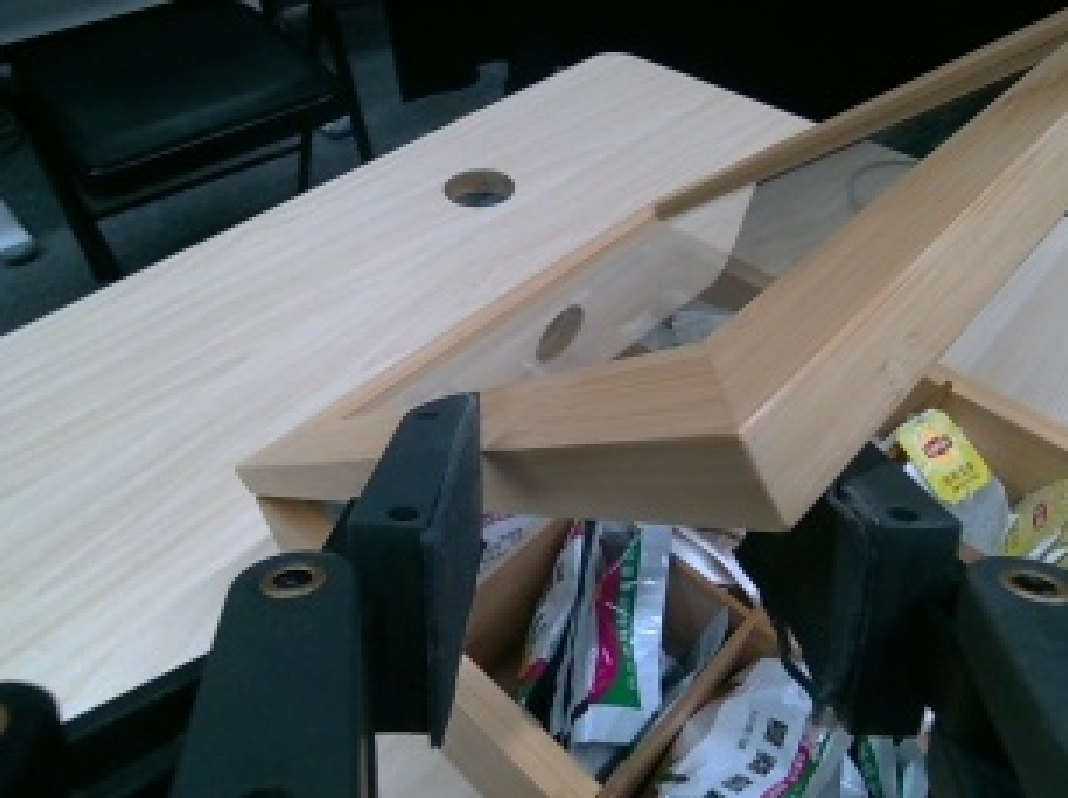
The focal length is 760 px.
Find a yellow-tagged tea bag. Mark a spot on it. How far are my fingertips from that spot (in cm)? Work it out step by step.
Where the fingertips would meet: at (621, 470), depth ≈ 11.4 cm
Yellow-tagged tea bag: at (936, 446), depth ≈ 27.3 cm
Ahead = object depth - fingertip depth = 27.3 - 11.4 = 15.9 cm
Right of the fingertips ≈ 12.7 cm
Down from the fingertips ≈ 0.2 cm
Straight-line distance = √(ahead² + right² + down²) = √(15.9² + 12.7² + 0.2²) = 20.4 cm
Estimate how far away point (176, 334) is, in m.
0.42
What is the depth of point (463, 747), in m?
0.24
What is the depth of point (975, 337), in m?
0.42
